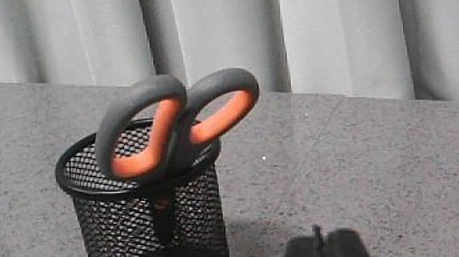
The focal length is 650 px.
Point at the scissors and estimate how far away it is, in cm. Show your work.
Pixel: (179, 137)
Edges: (108, 177), (218, 70)
Span in the image = √((218 - 108)² + (177 - 70)²) = 153 px
True span ≈ 7.4 cm
Distance = focal length × true span / span in the image = 650 × 7.4 / 153 = 31.4 cm
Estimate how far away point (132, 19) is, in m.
0.710
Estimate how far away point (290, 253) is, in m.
0.104
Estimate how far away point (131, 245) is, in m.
0.338
